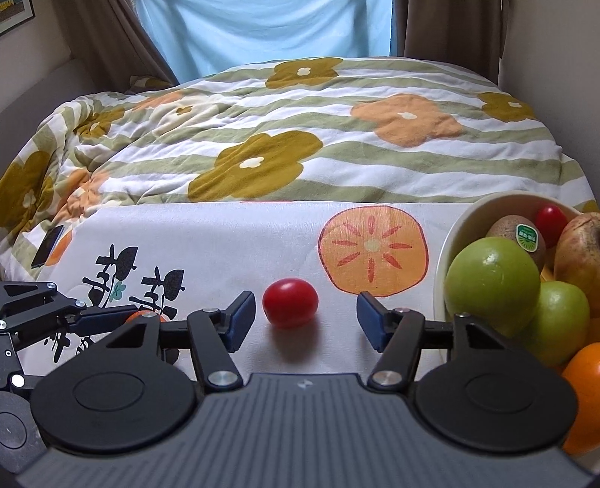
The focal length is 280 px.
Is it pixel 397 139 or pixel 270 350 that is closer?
pixel 270 350

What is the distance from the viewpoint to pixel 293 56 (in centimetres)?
121.9

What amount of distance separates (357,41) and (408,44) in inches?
10.72

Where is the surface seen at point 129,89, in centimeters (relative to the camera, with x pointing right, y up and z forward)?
(-99.6, 80.7, 122.8)

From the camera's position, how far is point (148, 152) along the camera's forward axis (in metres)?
0.73

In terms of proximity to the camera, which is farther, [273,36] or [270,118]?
[273,36]

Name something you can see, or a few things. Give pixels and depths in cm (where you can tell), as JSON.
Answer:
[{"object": "pale blue curtain", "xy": [262, 29], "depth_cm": 111.4}, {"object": "small red tomato", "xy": [289, 302], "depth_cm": 15.8}, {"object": "printed orange slice", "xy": [372, 250], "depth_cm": 19.9}, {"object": "brownish apple", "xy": [579, 249]}, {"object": "cream bowl", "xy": [448, 240], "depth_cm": 15.4}, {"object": "smaller green apple", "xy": [558, 315]}]

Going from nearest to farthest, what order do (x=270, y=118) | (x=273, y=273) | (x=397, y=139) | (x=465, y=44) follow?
(x=273, y=273), (x=397, y=139), (x=270, y=118), (x=465, y=44)

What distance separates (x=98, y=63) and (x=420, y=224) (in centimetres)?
178.2

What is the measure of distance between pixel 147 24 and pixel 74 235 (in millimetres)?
1472

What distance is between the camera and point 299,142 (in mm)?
609

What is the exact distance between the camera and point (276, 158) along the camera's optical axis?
579mm

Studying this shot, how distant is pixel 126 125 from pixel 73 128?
22.5 cm

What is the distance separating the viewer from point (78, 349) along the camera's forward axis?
0.17 meters

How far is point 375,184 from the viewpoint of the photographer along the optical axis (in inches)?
19.42

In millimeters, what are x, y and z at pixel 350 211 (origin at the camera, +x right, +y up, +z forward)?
(39, 16, 230)

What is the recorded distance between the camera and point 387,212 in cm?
22.3

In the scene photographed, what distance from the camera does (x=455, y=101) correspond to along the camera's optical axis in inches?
27.02
